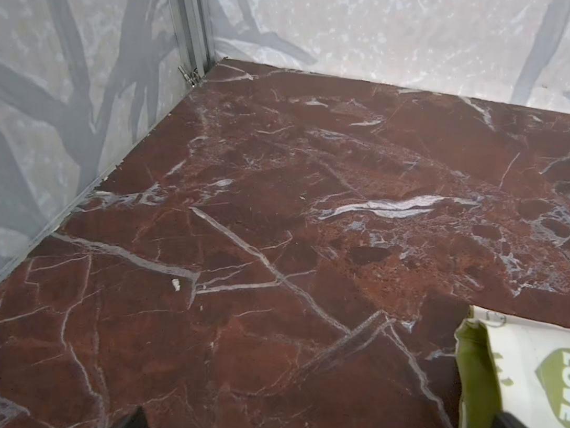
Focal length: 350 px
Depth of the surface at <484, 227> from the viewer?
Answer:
0.242 metres.
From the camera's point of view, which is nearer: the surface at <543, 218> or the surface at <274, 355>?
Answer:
The surface at <274, 355>.
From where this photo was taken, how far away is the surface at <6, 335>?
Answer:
0.199 metres.
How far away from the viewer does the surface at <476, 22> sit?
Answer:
0.365 metres.
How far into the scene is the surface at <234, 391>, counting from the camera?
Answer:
0.173 metres.
